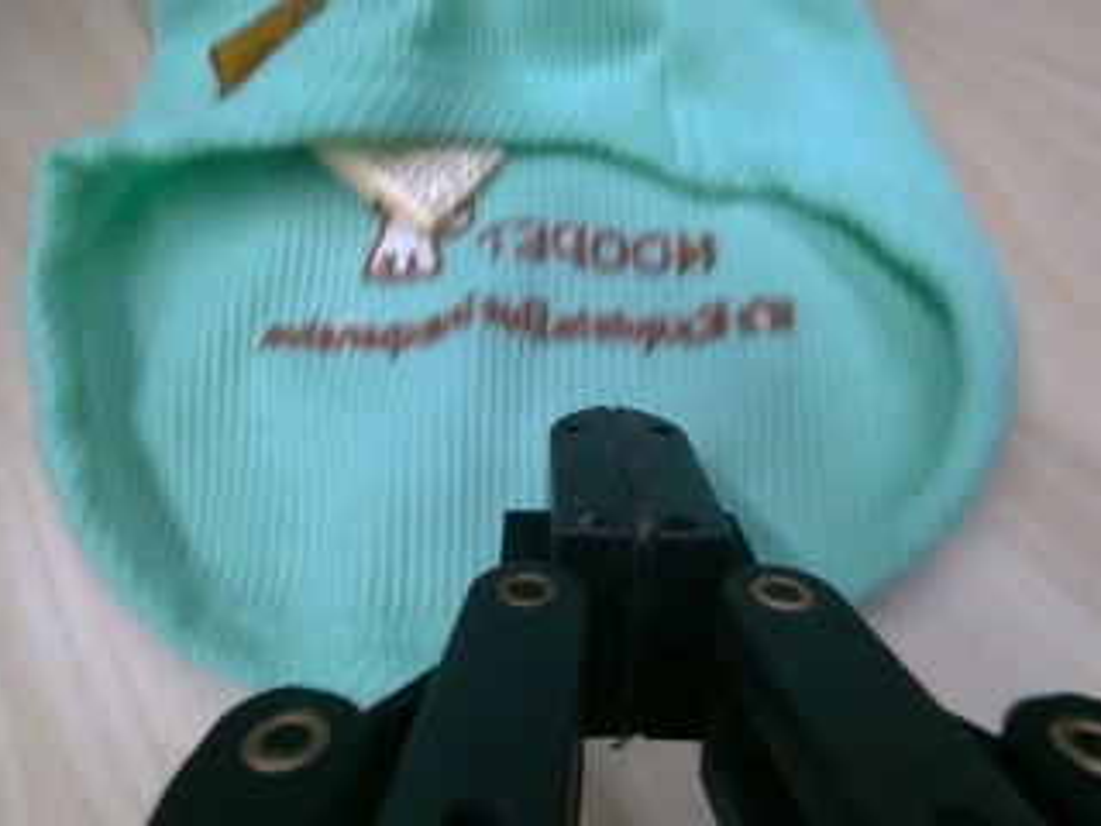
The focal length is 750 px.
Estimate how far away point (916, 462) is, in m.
0.123
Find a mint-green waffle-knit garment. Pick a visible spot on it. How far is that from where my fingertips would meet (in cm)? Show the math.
Where the fingertips would meet: at (594, 456), depth: about 11.2 cm
Mint-green waffle-knit garment: at (717, 266), depth: about 14.3 cm
Ahead = object depth - fingertip depth = 14.3 - 11.2 = 3.1 cm
Right of the fingertips: about 2.6 cm
Down from the fingertips: about -3.4 cm
Total distance = sqrt(ahead^2 + right^2 + down^2) = sqrt(3.1^2 + 2.6^2 + (-3.4)^2) = 5.3 cm
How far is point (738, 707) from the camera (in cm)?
6.6
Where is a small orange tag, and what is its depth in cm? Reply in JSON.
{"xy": [249, 43], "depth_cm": 16.3}
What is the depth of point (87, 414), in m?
0.135
